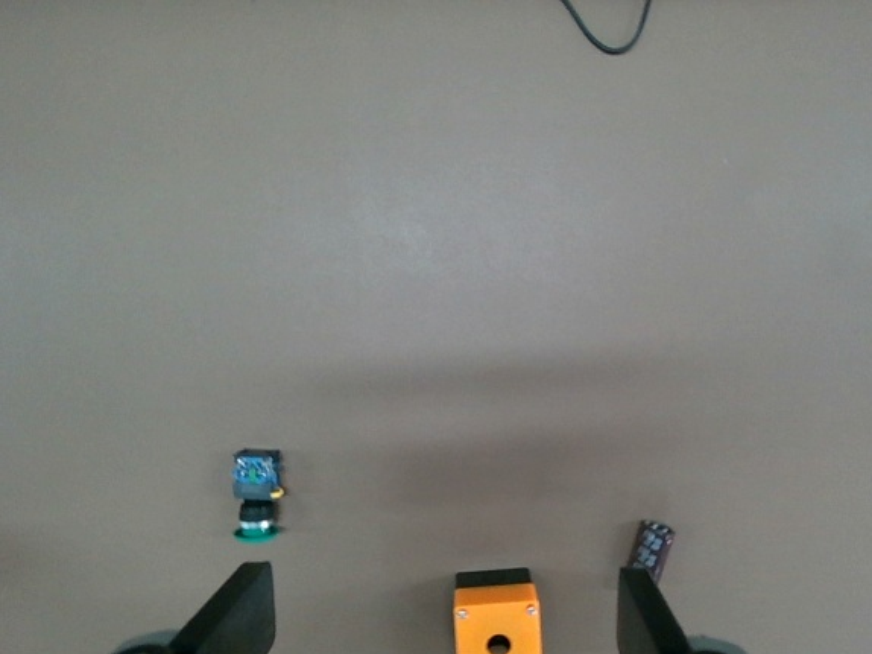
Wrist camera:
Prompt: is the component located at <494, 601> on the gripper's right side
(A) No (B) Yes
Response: (B) Yes

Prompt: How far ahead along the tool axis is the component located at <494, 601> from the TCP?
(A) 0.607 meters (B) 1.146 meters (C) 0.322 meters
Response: (C) 0.322 meters

